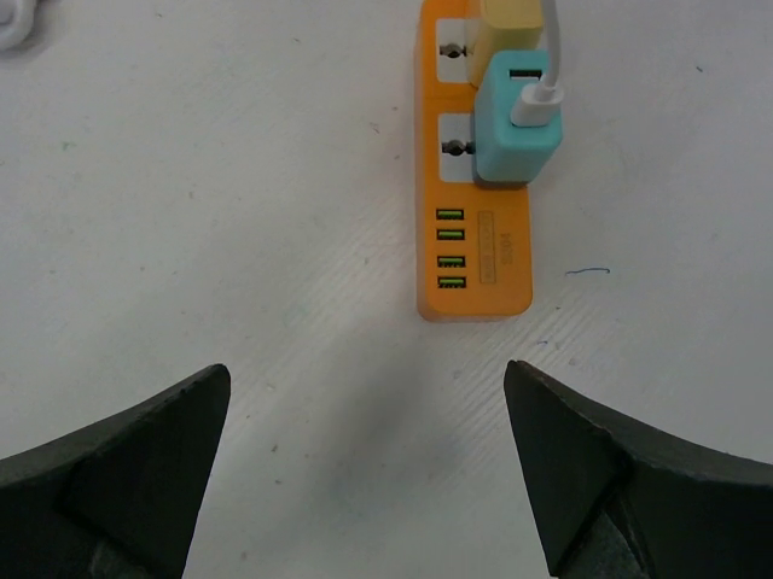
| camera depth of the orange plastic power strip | 21.0 cm |
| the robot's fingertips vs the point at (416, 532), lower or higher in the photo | higher |
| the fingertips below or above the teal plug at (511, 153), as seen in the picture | below |
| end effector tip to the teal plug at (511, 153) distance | 10.0 cm |
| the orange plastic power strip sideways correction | 4.4 cm to the right |
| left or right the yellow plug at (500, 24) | right |
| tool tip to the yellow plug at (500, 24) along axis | 11.9 cm |
